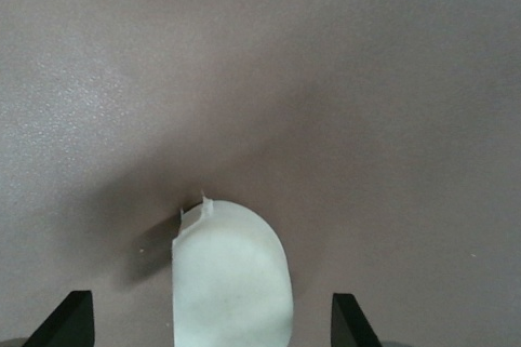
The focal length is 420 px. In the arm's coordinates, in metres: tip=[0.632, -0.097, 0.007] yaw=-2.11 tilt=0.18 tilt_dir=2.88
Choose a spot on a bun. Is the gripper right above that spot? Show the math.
Bun: pixel (232, 297)
Going straight down, the gripper lands at: (211, 318)
Error right in the picture: about 0.008 m
Error up in the picture: about 0.026 m
Picture right, in the arm's axes = (cos(yaw), sin(yaw)) = (cos(-2.11), sin(-2.11)) = (-0.513, -0.858)
Picture up, in the arm's axes = (-sin(yaw), cos(yaw)) = (0.858, -0.513)
Move = error right * picture right + error up * picture up = 0.008 * (-0.513, -0.858) + 0.026 * (0.858, -0.513) = (0.018, -0.020) m
Goal = tip + move = (0.632, -0.097) + (0.018, -0.020) = (0.650, -0.117) m
Distance to move = sqrt(0.018^2 + (-0.020)^2) = 0.027 m
Lined up (within 0.02 m)? 0.027 >= 0.02, so no
